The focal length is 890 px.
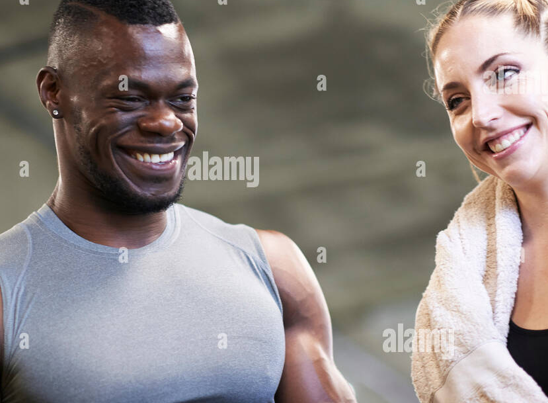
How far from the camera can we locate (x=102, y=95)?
1.14 metres

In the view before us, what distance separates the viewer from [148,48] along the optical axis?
1145mm

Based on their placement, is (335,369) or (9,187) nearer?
(335,369)

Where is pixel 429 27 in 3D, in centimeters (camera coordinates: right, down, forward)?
(23, -26, 133)

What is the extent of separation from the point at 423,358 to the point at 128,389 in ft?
1.31

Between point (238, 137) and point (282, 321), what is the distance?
1571mm

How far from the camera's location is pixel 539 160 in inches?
45.4

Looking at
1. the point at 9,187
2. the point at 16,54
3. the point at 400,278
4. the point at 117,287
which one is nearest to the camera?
the point at 117,287

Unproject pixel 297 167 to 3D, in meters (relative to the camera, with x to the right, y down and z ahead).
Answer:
(0.08, -0.12, 3.00)

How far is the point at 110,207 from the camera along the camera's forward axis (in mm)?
1194

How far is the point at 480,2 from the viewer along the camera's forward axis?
1.21m

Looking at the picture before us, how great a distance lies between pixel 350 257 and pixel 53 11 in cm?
173

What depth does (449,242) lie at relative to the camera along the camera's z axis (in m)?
1.26

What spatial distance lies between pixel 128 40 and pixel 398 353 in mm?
3488

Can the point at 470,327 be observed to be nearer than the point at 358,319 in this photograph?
Yes

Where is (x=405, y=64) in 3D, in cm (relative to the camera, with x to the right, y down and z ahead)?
(37, -39, 257)

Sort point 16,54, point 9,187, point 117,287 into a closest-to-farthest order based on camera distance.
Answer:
point 117,287, point 16,54, point 9,187

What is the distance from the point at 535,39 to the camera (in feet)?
3.86

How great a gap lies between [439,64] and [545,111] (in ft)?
0.50

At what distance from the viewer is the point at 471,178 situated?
3177 millimetres

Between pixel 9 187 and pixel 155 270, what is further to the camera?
pixel 9 187

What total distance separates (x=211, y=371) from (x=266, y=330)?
0.33 ft

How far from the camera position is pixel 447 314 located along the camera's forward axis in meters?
1.18
